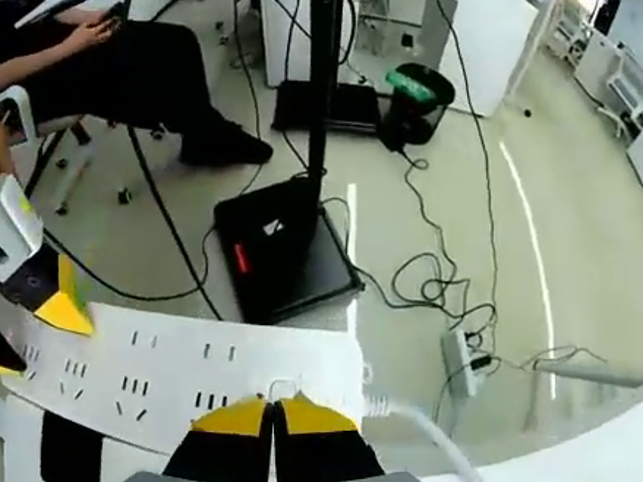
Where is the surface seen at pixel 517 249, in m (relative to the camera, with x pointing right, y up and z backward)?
(0.826, -0.023, -1.103)

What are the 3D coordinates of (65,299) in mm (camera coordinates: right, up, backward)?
(-108, -24, -97)

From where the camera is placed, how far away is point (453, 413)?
79.0 cm

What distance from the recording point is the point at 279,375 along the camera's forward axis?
0.437 feet

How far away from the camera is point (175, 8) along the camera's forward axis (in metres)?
2.144

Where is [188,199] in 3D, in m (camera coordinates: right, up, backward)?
(-0.494, 0.160, -1.076)

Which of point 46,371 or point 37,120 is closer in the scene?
point 46,371

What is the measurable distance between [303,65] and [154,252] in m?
1.110

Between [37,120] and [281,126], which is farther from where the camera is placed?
[281,126]

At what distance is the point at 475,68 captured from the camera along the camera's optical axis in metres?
1.201

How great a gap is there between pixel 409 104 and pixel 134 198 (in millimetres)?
1167

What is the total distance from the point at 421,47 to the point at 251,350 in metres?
1.790

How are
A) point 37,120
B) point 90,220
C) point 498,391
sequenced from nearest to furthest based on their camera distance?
point 37,120 → point 498,391 → point 90,220

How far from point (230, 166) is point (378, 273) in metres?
0.700

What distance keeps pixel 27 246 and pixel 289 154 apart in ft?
3.964

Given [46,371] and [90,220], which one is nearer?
[46,371]

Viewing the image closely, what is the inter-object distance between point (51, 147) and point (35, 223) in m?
1.844

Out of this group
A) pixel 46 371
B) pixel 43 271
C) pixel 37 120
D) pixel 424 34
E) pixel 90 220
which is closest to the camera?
pixel 43 271

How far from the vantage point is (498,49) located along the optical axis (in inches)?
41.94

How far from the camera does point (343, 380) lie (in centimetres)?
13.5

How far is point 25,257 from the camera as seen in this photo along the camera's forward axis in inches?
2.90

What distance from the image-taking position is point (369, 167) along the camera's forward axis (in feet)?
3.998

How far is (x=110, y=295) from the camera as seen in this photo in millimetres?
879
